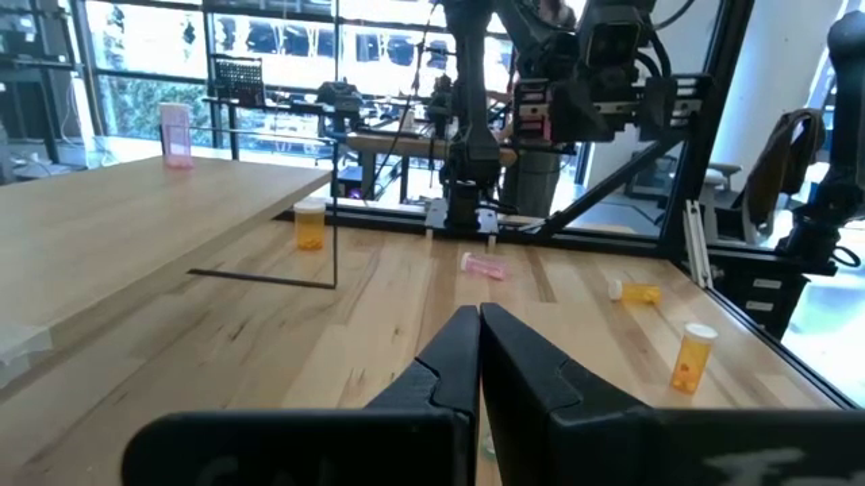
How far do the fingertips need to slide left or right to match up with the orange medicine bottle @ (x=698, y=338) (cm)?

Right: 21.9 cm

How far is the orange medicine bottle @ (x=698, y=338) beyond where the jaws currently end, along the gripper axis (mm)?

Approximately 237 mm

